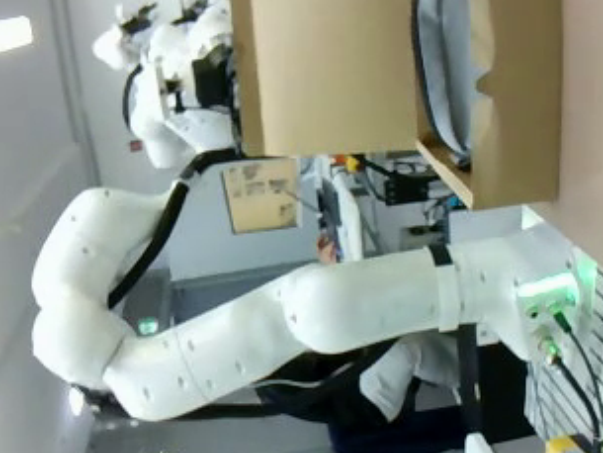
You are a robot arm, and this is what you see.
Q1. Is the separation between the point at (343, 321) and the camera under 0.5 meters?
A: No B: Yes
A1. A

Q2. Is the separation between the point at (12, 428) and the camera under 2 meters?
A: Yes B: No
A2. B

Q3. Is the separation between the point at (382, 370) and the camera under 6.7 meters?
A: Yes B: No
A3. A

